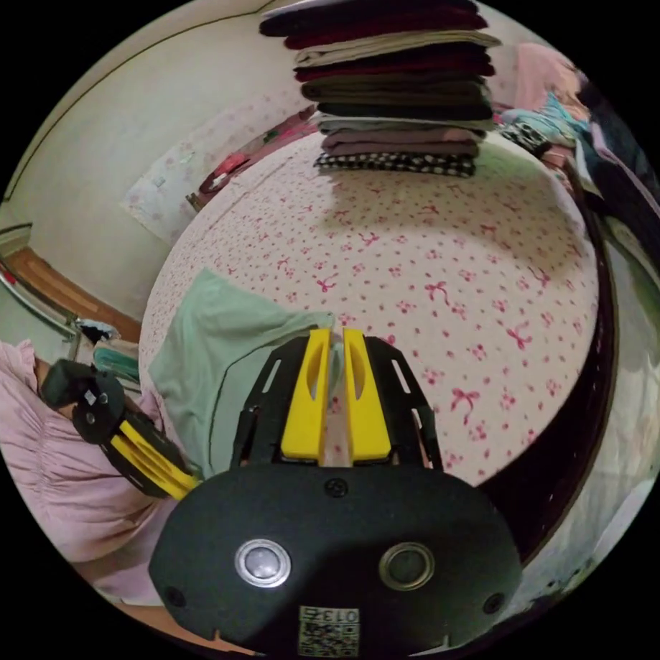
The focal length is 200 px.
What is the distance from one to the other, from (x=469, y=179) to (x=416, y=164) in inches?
4.06

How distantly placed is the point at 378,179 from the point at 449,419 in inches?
16.06

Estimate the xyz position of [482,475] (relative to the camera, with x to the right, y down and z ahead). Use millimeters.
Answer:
(129, 122, 112)

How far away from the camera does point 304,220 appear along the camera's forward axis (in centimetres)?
34.2

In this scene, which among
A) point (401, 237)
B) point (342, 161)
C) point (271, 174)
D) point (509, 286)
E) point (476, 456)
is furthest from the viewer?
point (271, 174)

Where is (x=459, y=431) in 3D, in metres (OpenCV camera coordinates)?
(0.110, 0.086, 0.137)

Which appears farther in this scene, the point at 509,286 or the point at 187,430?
the point at 187,430

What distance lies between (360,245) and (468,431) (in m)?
0.250

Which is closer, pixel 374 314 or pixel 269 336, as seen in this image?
pixel 374 314

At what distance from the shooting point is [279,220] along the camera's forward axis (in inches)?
14.90

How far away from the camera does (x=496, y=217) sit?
0.197 meters

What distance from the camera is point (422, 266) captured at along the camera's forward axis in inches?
8.40

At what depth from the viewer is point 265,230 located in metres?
0.382

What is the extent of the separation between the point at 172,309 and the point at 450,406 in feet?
1.963

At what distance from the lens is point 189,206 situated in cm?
147.8

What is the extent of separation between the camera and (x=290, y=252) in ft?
1.030

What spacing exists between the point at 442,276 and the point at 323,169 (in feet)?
1.444

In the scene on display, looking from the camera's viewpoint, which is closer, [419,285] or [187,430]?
[419,285]

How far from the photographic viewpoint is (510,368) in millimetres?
137

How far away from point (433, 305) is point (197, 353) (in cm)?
35.5

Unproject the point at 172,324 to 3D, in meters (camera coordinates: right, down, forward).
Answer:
(-0.359, -0.013, 0.376)

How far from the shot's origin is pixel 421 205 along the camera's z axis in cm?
25.3

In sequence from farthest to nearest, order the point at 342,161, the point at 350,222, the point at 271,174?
the point at 271,174, the point at 342,161, the point at 350,222
